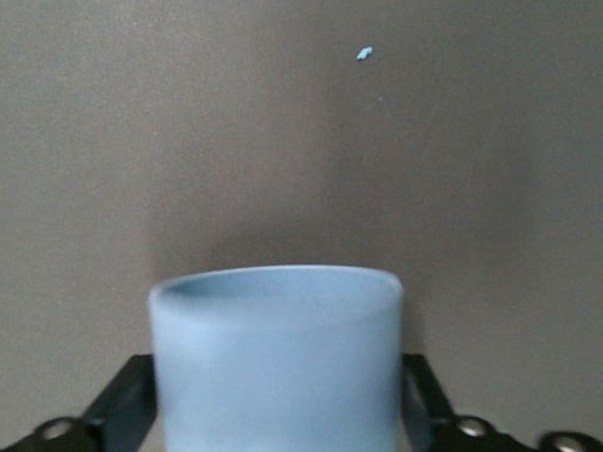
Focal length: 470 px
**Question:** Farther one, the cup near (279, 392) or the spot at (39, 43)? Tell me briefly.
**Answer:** That would be the spot at (39, 43).

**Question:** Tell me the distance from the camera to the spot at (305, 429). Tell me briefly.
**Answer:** 11.6 centimeters, roughly.

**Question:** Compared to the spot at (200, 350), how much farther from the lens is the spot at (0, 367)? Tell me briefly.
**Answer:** That's about 6.8 centimeters.

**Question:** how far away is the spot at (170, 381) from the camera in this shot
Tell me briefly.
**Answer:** Looks like 12.7 centimeters.

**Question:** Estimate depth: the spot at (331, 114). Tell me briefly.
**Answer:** That's 19.6 centimeters.

